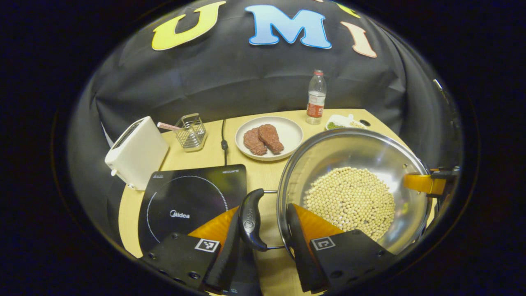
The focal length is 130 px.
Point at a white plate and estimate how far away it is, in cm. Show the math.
Position in the image: (289, 130)
Endpoints: (235, 138), (302, 138)
Apparent size = 302 - 235 = 67 px
Actual size ≈ 20.3 cm
Distance from the camera = focal length * actual size / apparent size = 130 * 20.3 / 67 = 39.4 cm
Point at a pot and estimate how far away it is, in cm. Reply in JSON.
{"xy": [356, 148], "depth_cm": 20.4}
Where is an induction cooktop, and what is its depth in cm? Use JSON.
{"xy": [189, 194], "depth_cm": 21.7}
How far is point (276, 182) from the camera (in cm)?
29.5
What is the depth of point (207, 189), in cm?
22.7
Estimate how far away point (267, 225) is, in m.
0.210
